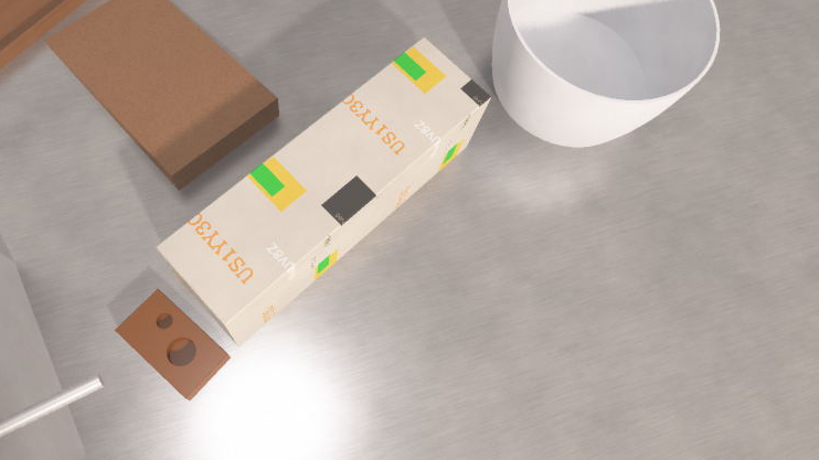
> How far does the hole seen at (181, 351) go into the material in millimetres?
9 millimeters.
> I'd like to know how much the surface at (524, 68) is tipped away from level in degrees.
87 degrees.
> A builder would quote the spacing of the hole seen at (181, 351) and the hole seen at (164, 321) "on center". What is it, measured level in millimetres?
23 millimeters.
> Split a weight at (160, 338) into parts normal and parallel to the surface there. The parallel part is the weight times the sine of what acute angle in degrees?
0 degrees.
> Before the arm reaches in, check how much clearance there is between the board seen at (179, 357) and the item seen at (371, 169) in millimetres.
8 millimeters.
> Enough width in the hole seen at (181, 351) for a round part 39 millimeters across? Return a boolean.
False
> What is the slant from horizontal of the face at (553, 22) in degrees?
0 degrees.
